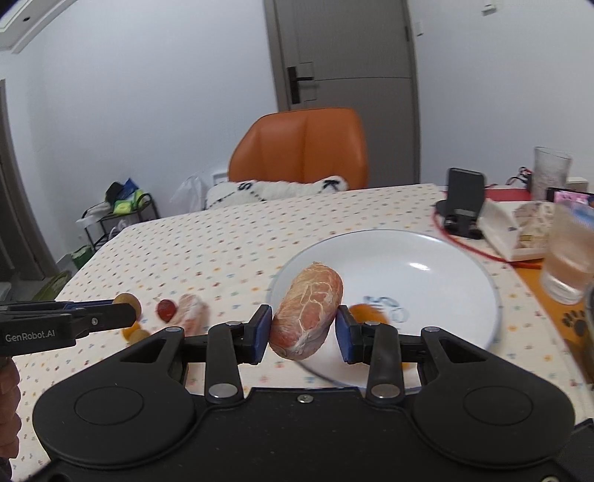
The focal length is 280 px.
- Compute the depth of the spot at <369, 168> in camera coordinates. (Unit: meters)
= 1.71
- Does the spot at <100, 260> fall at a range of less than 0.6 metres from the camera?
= Yes
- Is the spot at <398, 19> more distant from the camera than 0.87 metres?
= Yes
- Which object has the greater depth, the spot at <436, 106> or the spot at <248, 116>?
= spot at <248, 116>
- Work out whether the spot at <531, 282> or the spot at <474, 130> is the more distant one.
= spot at <474, 130>
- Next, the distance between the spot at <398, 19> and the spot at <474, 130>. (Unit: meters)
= 0.93
